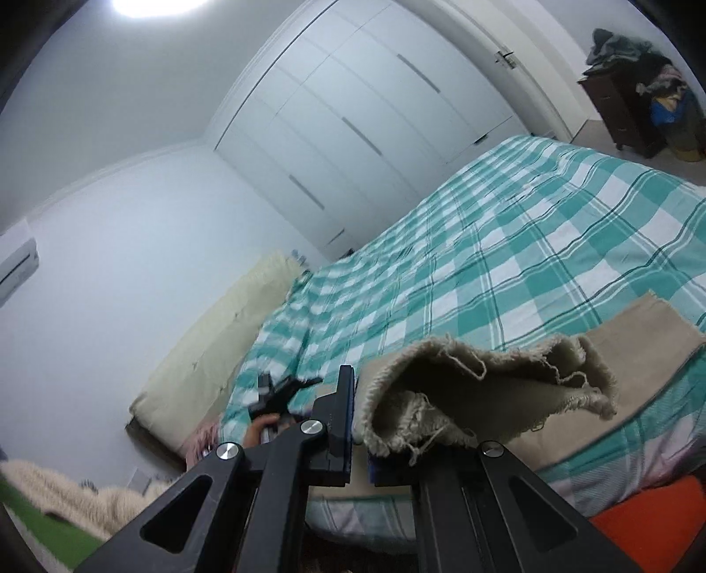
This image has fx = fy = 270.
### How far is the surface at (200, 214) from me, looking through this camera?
Around 1908 millimeters

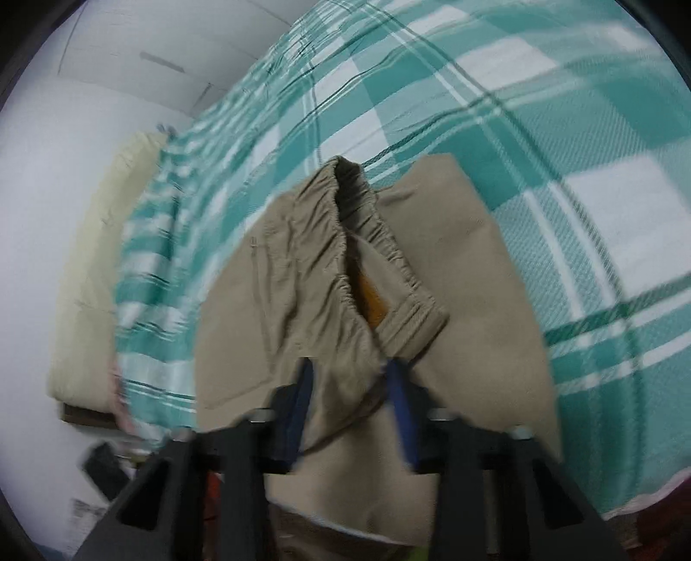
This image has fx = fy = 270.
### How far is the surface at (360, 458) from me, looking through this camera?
Around 123 millimeters

